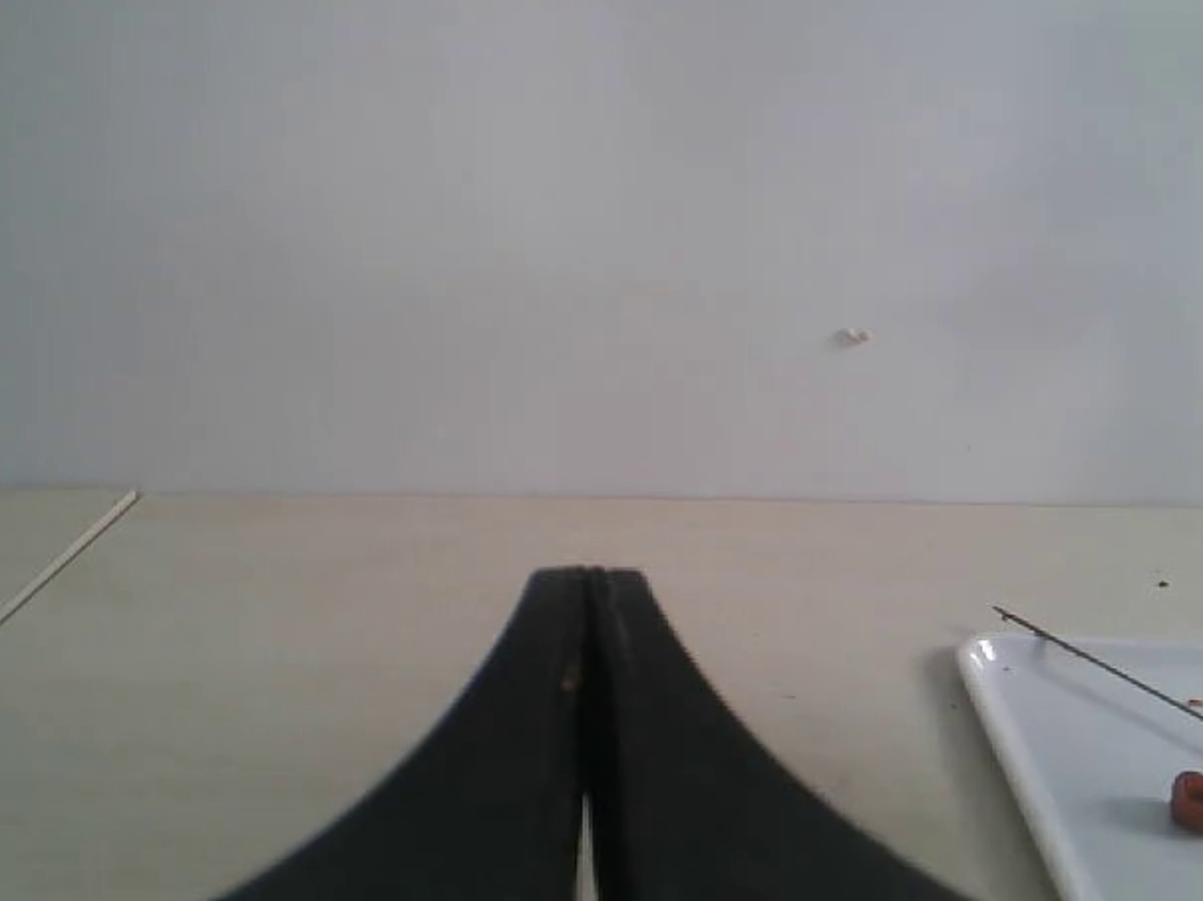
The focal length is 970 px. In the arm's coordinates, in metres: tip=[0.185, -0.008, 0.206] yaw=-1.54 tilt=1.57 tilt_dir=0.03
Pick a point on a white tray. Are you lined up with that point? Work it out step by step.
White tray: pixel (1090, 750)
Going straight down, the gripper lands: below the picture
Gap right in the picture ≈ 0.226 m
Gap up in the picture ≈ 0.265 m
Picture right, in the arm's axes = (cos(yaw), sin(yaw)) = (cos(-1.54), sin(-1.54)) = (0.031, -1.000)
Picture up, in the arm's axes = (-sin(yaw), cos(yaw)) = (1.000, 0.031)
Move = gap right × picture right + gap up × picture up = 0.226 × (0.031, -1.000) + 0.265 × (1.000, 0.031) = (0.272, -0.218) m
Target = tip + move = (0.185, -0.008) + (0.272, -0.218) = (0.457, -0.226) m
Length of the move = √(0.272² + (-0.218)²) = 0.349 m
Lined up (within 0.02 m)? 0.349 ≥ 0.02, so no
